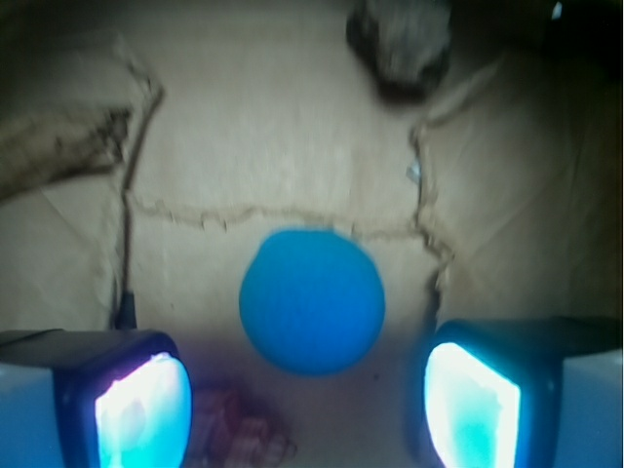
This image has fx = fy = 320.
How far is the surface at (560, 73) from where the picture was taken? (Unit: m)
It's roughly 0.10 m from the lens.
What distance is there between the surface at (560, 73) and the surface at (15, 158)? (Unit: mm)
Around 184 mm.
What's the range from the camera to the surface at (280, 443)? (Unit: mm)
Roughly 94 mm.
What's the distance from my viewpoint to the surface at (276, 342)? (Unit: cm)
The camera is 8 cm from the surface at (276, 342).
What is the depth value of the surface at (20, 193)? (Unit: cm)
Somewhere near 10 cm.
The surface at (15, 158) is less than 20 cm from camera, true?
Yes.
